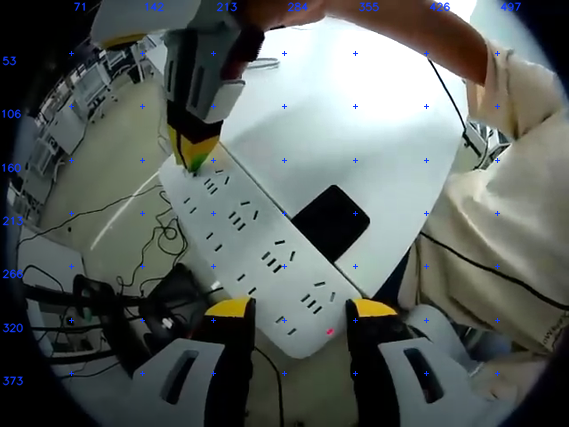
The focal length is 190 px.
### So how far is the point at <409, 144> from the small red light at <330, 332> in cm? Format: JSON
{"estimate_cm": 24}

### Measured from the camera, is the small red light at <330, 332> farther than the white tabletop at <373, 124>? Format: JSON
{"estimate": false}

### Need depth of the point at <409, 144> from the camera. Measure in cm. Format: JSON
{"estimate_cm": 21}

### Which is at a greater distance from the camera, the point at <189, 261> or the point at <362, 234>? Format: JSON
{"estimate": "point at <189, 261>"}

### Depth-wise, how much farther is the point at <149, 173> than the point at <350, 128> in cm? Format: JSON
{"estimate_cm": 78}

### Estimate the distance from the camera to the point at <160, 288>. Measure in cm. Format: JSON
{"estimate_cm": 69}

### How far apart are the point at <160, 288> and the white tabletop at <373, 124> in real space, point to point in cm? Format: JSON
{"estimate_cm": 105}

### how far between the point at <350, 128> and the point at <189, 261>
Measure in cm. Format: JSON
{"estimate_cm": 94}

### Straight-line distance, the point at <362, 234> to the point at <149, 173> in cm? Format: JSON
{"estimate_cm": 140}

